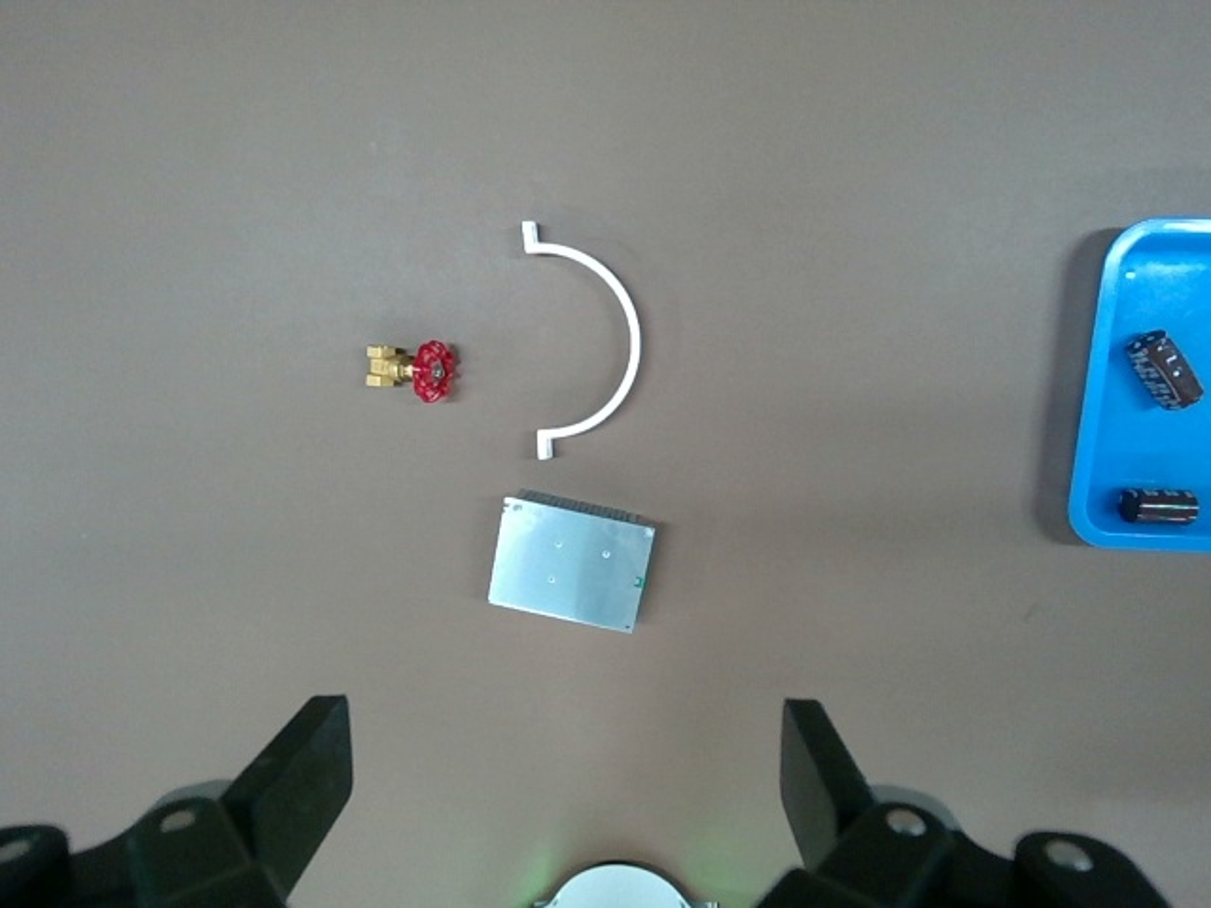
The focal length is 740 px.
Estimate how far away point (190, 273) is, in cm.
64.2
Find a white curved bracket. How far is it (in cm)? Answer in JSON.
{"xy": [532, 244], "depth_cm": 59.6}
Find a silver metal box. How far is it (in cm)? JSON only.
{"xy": [570, 557], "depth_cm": 62.9}
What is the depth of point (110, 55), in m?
0.61
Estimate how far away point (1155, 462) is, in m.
0.62
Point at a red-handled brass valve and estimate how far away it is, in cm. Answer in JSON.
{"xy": [392, 367], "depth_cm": 62.2}
